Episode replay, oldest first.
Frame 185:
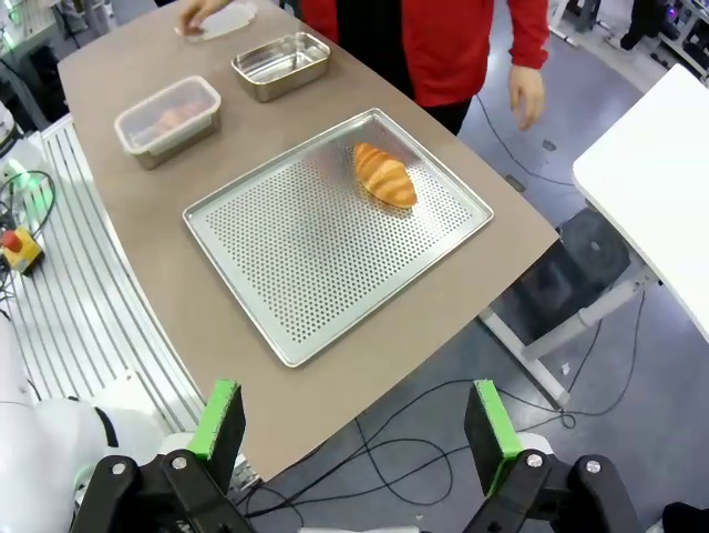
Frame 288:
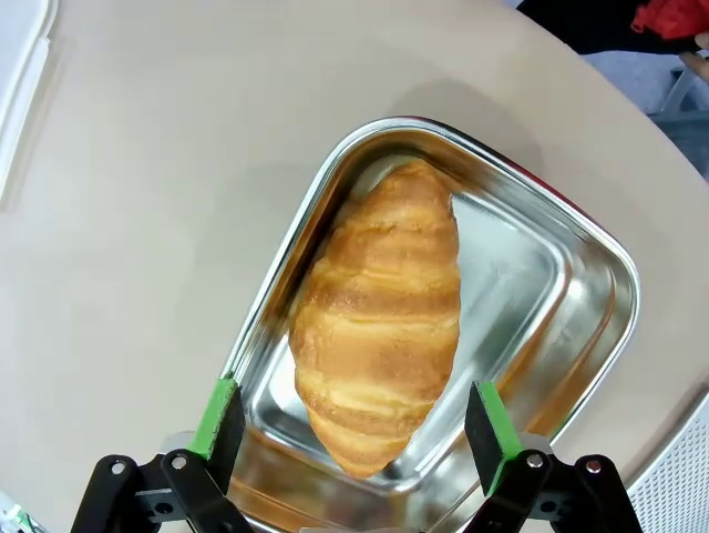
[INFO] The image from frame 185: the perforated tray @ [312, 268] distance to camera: 57.5 centimetres
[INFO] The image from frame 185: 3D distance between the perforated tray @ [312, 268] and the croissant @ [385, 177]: 17.9 centimetres
